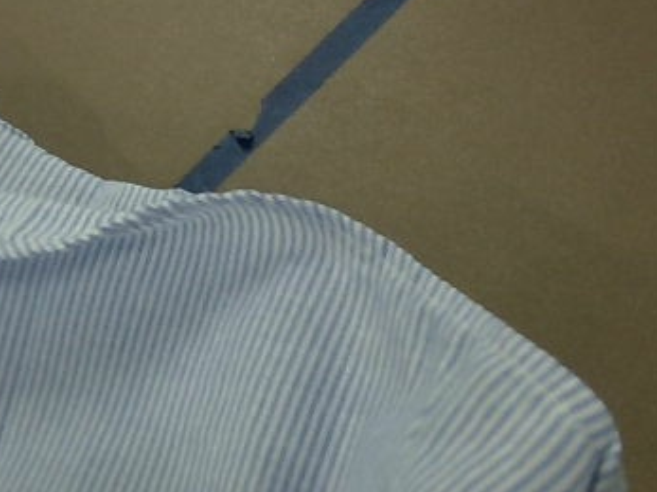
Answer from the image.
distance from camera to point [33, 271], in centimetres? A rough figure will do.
Approximately 21 centimetres.

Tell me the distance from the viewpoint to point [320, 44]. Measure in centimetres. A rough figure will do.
Approximately 24 centimetres.

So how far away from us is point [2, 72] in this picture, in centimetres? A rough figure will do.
Approximately 26 centimetres.

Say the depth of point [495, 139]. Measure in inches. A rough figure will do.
Approximately 8 inches.

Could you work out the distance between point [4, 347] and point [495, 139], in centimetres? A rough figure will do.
Approximately 13 centimetres.

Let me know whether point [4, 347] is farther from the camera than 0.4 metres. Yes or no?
No.

